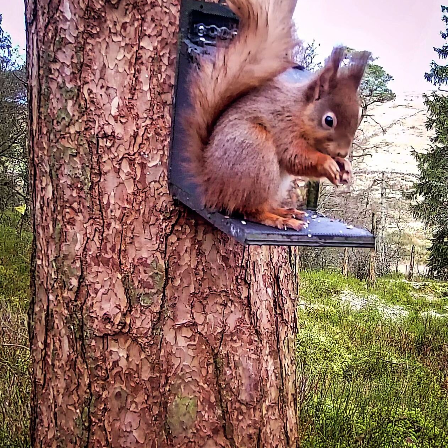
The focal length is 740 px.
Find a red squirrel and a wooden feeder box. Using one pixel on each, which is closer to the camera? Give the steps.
Red squirrel: pixel (265, 104), depth: about 61.7 cm
Wooden feeder box: pixel (179, 180), depth: about 68.8 cm
Compare the depths: 61.7 < 68.8
Closer: red squirrel
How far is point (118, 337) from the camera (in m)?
0.706
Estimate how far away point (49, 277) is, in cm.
73.0
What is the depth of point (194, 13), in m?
0.698
